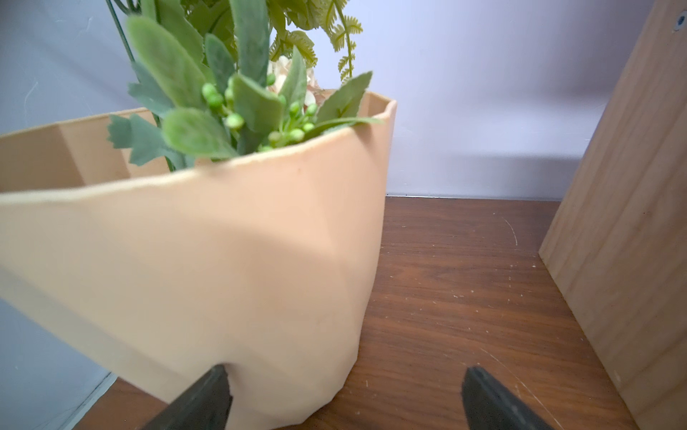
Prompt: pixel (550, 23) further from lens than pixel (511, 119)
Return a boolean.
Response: false

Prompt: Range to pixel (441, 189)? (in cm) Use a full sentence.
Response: Pixel (441, 189) has a depth from the camera of 46.6 cm.

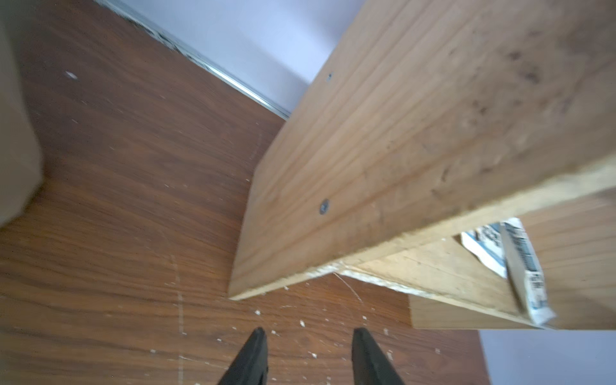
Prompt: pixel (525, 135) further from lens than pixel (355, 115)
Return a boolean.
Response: false

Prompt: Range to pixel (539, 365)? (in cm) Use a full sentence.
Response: Pixel (539, 365) has a depth from the camera of 49.9 cm.

